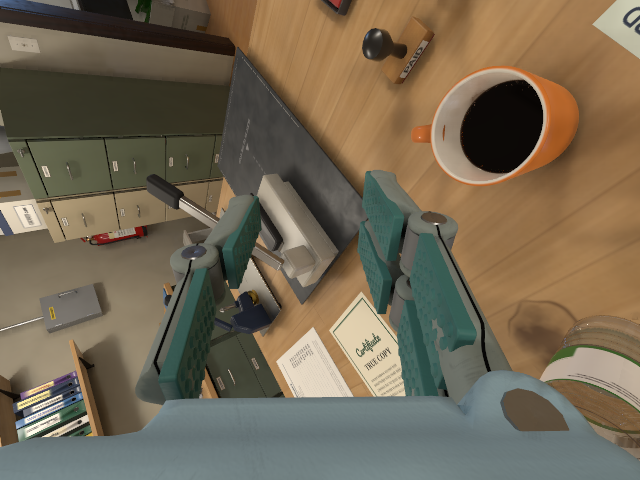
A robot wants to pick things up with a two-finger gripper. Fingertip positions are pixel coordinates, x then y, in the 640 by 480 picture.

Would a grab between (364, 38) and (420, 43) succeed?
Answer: Yes

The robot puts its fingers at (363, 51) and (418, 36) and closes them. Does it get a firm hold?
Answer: Yes

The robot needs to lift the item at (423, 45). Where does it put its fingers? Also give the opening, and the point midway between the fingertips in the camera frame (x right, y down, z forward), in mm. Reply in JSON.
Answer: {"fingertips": [[377, 65], [401, 27]], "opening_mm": 40, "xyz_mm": [71, -199, 302]}

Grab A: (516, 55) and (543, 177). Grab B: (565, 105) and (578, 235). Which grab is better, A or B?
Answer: A

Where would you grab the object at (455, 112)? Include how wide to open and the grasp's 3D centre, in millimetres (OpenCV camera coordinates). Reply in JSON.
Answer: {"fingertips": [[508, 181], [529, 69]], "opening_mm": 90, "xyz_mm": [172, -96, 252]}

